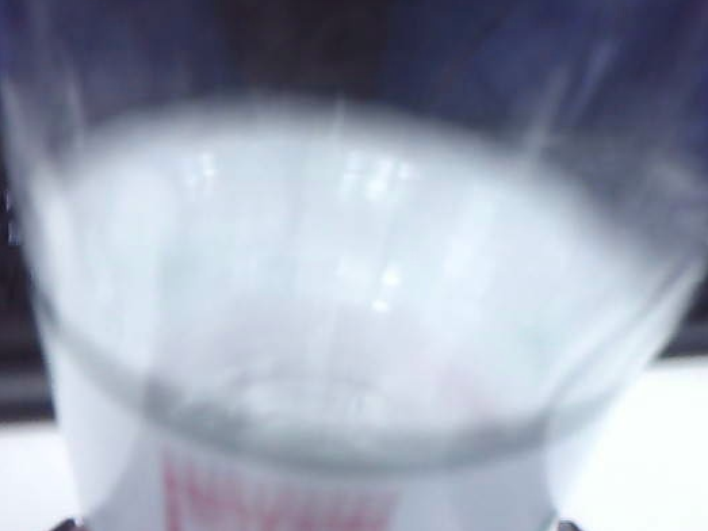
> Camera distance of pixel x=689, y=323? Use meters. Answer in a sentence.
The z-distance from the camera to pixel x=689, y=323 is 0.258 m.
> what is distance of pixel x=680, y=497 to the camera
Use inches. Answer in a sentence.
The range from the camera to pixel x=680, y=497 is 7.9 in.
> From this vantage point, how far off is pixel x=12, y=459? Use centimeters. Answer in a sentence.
Along the camera's viewing axis, pixel x=12, y=459 is 18.2 cm out.
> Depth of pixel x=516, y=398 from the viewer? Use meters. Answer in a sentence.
Pixel x=516, y=398 sits 0.253 m from the camera.
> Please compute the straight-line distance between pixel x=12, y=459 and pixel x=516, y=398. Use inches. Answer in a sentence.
Pixel x=12, y=459 and pixel x=516, y=398 sit about 7.1 in from each other.
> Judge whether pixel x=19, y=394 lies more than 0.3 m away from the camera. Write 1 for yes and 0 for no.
0
